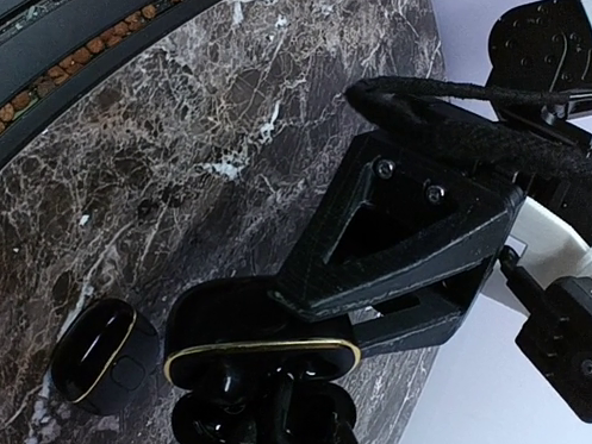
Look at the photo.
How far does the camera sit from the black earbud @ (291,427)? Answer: 8.7 centimeters
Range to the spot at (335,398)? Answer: 10.1 centimeters
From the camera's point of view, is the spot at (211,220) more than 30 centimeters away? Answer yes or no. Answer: No
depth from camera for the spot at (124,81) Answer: 16.7 centimeters
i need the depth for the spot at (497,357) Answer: 70.6 centimeters
